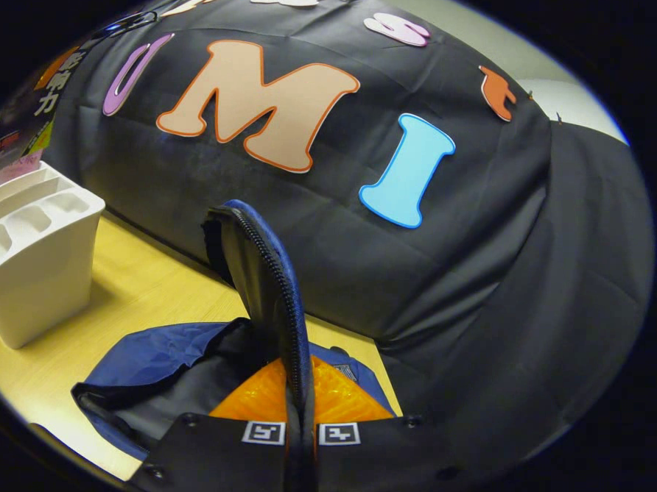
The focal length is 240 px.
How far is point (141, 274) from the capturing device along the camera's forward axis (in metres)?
0.369

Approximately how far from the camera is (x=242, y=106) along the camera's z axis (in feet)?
1.243

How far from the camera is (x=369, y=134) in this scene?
453 millimetres

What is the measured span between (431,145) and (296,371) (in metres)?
0.576

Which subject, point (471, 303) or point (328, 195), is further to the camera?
point (471, 303)

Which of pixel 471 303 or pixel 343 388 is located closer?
pixel 343 388

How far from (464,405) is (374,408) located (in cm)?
75.1

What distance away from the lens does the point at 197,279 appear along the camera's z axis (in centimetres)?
47.8

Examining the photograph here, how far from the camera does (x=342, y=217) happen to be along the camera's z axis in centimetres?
50.3

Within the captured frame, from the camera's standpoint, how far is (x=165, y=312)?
330mm

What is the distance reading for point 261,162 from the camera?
446mm

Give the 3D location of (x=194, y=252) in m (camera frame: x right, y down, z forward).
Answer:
(-0.322, 0.015, 0.505)

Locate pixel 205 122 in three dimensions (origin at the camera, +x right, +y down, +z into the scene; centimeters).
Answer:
(-24.6, -30.2, 38.2)

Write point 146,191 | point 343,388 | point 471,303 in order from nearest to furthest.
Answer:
point 343,388
point 146,191
point 471,303

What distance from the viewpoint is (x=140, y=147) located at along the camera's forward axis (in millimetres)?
379

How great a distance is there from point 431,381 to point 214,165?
38.32 inches

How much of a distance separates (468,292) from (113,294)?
857mm
